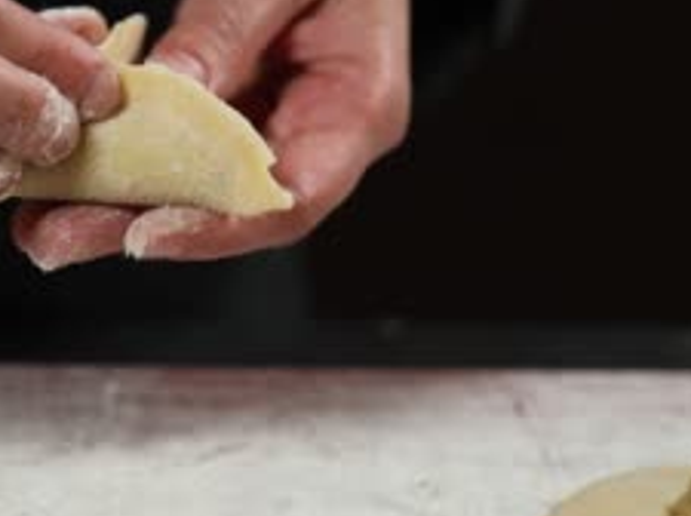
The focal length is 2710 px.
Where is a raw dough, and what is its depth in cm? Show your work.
Pixel: (164, 145)
Endpoints: (29, 170), (274, 161)
Size in pixels = √((274 - 29)² + (170 - 161)²) = 245 px
Actual size ≈ 6.6 cm
Distance from the camera = focal length × actual size / size in pixels = 2710 × 6.6 / 245 = 73.0 cm
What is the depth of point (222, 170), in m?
0.728
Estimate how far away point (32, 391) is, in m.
0.820
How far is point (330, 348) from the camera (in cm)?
89.1
